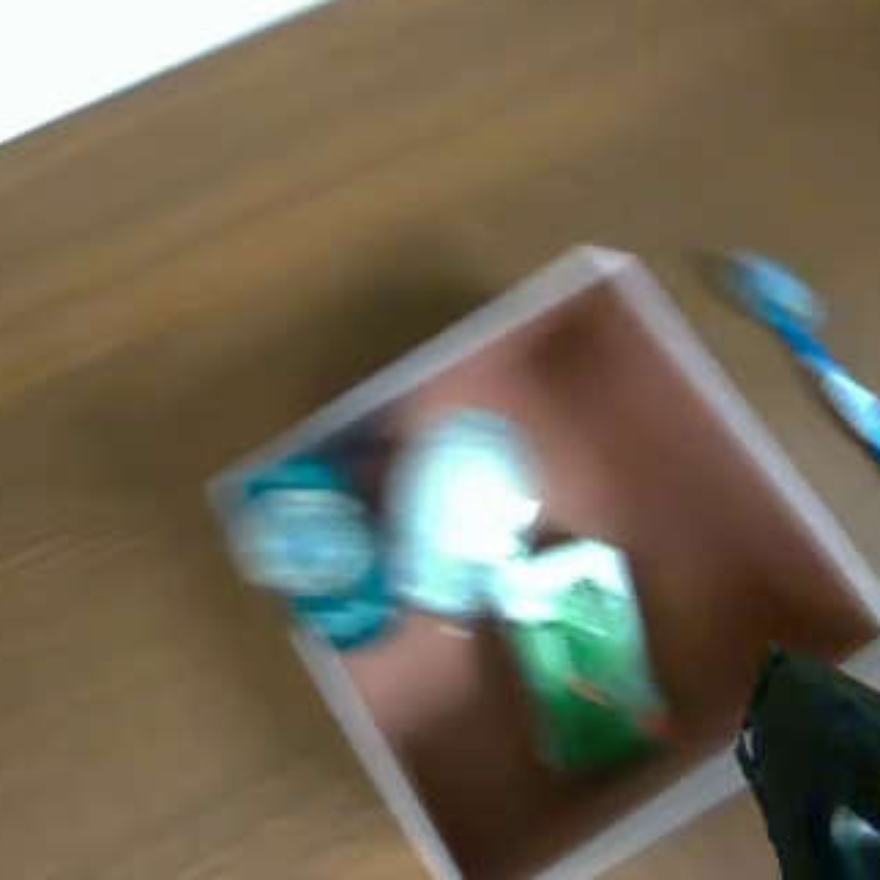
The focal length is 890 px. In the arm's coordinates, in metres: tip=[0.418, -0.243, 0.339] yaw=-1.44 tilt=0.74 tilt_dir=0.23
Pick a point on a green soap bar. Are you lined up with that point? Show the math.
Green soap bar: at (564, 591)
Going straight down, the gripper lands at: (392, 656)
Offset right in the picture ≈ 0.078 m
Offset up in the picture ≈ 0.029 m
Picture right, in the arm's axes = (cos(yaw), sin(yaw)) = (cos(-1.44), sin(-1.44)) = (0.130, -0.991)
Picture up, in the arm's axes = (-sin(yaw), cos(yaw)) = (0.991, 0.130)
Move = offset right · picture right + offset up · picture up = 0.078 · (0.130, -0.991) + 0.029 · (0.991, 0.130) = (0.039, -0.074) m
Goal = tip + move = (0.418, -0.243) + (0.039, -0.074) = (0.457, -0.317) m
Distance to move = √(0.039² + (-0.074)²) = 0.084 m
Lined up (within 0.02 m)? 0.084 ≥ 0.02, so no
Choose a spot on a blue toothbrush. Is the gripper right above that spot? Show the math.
Blue toothbrush: at (777, 296)
Going straight down, the gripper lands at: (392, 656)
Offset right in the picture ≈ 0.195 m
Offset up in the picture ≈ 0.175 m
Picture right, in the arm's axes = (cos(yaw), sin(yaw)) = (cos(-1.44), sin(-1.44)) = (0.130, -0.991)
Picture up, in the arm's axes = (-sin(yaw), cos(yaw)) = (0.991, 0.130)
Move = offset right · picture right + offset up · picture up = 0.195 · (0.130, -0.991) + 0.175 · (0.991, 0.130) = (0.199, -0.170) m
Goal = tip + move = (0.418, -0.243) + (0.199, -0.170) = (0.617, -0.413) m
Distance to move = √(0.199² + (-0.170)²) = 0.262 m
Lined up (within 0.02 m)? 0.262 ≥ 0.02, so no
